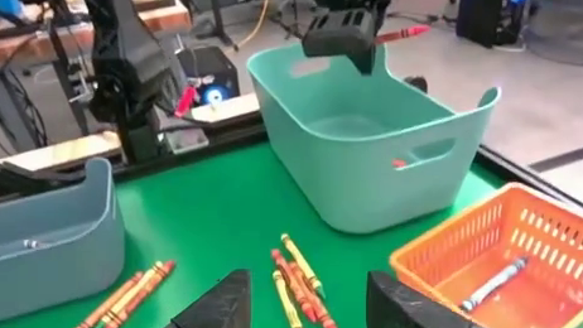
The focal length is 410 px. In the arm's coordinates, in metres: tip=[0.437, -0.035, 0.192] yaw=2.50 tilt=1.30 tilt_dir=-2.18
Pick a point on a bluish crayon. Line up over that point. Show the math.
Bluish crayon: at (497, 281)
Where the gripper would land: below the image
Gap right in the image ≈ 0.148 m
Gap up in the image ≈ 0.167 m
Image right, in the arm's axes = (cos(yaw), sin(yaw)) = (cos(2.50), sin(2.50)) = (-0.801, 0.598)
Image up, in the arm's axes = (-sin(yaw), cos(yaw)) = (-0.598, -0.801)
Move = gap right * image right + gap up * image up = 0.148 * (-0.801, 0.598) + 0.167 * (-0.598, -0.801) = (-0.218, -0.045) m
New position = tip + move = (0.437, -0.035) + (-0.218, -0.045) = (0.219, -0.080) m
Distance to move = sqrt((-0.218)^2 + (-0.045)^2) = 0.223 m
Already lined up (within 0.02 m)? 0.223 >= 0.02, so no
